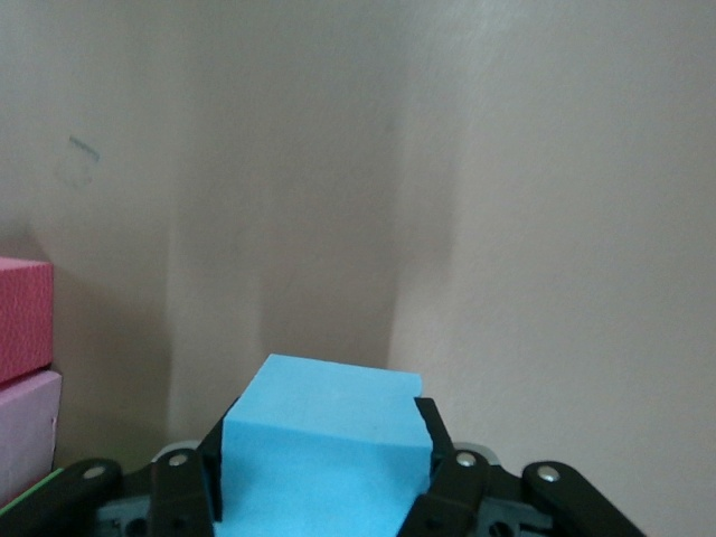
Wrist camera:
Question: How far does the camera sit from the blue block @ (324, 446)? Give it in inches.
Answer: 4.6 in

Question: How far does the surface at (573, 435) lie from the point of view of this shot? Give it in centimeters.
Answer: 23.3 cm

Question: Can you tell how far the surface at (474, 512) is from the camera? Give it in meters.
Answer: 0.087 m

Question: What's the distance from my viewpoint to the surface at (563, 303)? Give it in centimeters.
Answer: 22.6 cm

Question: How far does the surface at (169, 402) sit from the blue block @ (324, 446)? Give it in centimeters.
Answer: 17.0 cm

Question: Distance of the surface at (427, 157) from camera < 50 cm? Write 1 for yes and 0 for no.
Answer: 1

